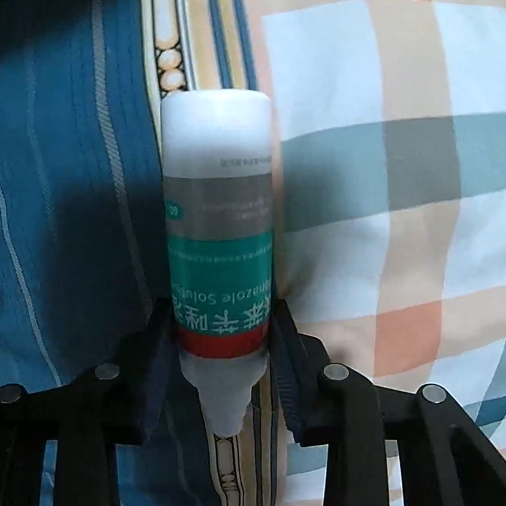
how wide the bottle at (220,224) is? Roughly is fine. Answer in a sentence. To fit around the bottle at (220,224), the fingers should spread 3 centimetres.
